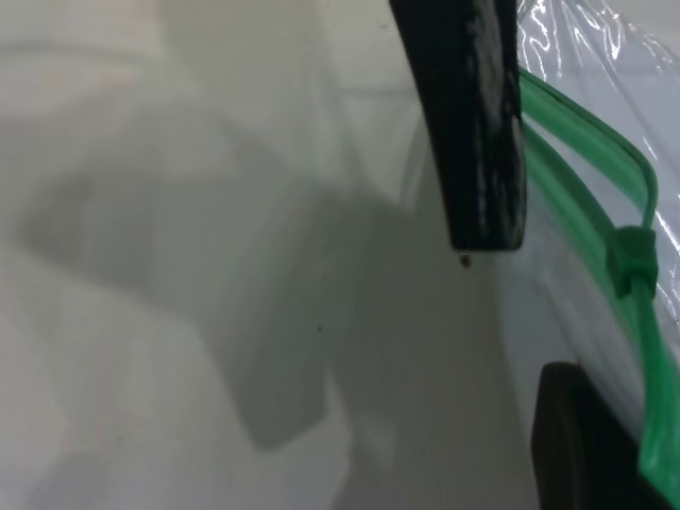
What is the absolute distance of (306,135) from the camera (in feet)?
0.80

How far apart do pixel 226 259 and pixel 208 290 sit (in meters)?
0.01

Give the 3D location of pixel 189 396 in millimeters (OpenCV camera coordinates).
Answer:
(-43, 36, 177)

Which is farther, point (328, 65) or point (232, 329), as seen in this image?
point (328, 65)

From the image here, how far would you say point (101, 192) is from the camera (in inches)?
8.00

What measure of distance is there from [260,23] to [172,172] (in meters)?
0.09

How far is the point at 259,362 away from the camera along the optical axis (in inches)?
7.46

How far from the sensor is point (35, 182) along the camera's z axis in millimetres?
198

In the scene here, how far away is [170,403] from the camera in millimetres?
175

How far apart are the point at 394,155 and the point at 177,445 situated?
0.14 metres

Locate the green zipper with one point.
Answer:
(601, 151)

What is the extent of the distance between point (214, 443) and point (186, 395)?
0.59 inches

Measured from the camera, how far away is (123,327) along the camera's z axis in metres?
0.18

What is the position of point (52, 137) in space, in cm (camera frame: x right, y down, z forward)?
(-9.3, -4.0, 20.9)

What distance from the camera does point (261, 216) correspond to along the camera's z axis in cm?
21.7

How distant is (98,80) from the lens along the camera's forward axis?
0.23m
